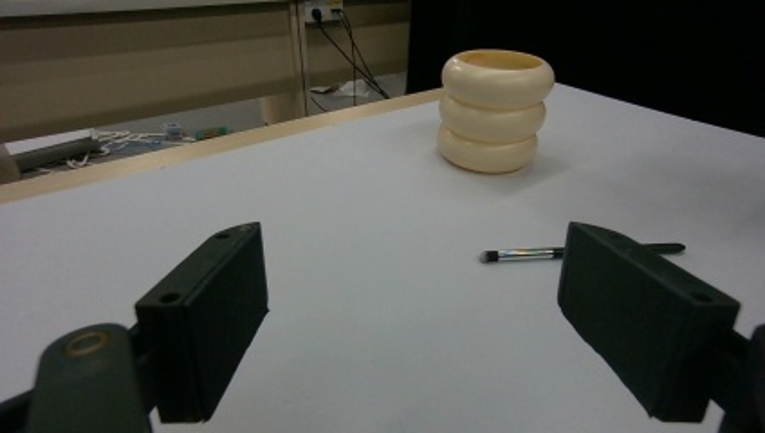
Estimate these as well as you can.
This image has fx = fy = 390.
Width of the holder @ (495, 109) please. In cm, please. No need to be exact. 10
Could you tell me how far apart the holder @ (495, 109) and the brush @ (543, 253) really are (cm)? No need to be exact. 14
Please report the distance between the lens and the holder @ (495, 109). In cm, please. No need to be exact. 35
